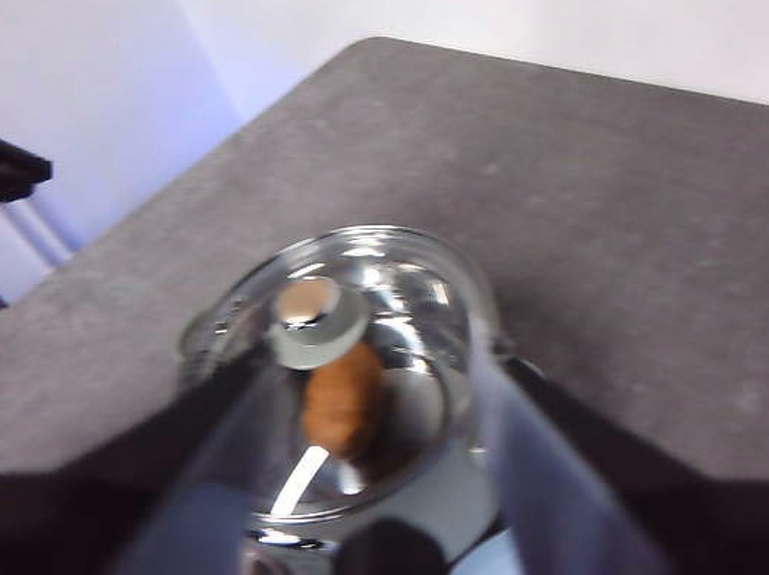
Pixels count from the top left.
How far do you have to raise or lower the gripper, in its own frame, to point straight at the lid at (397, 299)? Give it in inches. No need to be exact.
The TCP, moving up or down in the gripper's frame to center on the lid at (397, 299), needs to go 7 in down.

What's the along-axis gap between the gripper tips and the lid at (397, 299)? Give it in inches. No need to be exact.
Measured along the approach axis, the fingertips are short of the lid at (397, 299) by 14 in.

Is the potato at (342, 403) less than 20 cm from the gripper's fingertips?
No.

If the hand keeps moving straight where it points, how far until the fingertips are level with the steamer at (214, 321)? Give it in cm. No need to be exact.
Depth-wise, along the approach, the steamer at (214, 321) lies in front of the fingers by 35 cm.

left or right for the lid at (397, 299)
The side of the gripper that the lid at (397, 299) is on is the right.

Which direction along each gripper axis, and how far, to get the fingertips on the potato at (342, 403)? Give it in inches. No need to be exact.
Using the gripper's own axes, the move from the fingertips to the potato at (342, 403) is 1 in left, 9 in down and 11 in forward.

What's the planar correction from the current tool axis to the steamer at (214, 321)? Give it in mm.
The alignment correction needed for the steamer at (214, 321) in the tool frame is 131 mm left and 191 mm down.

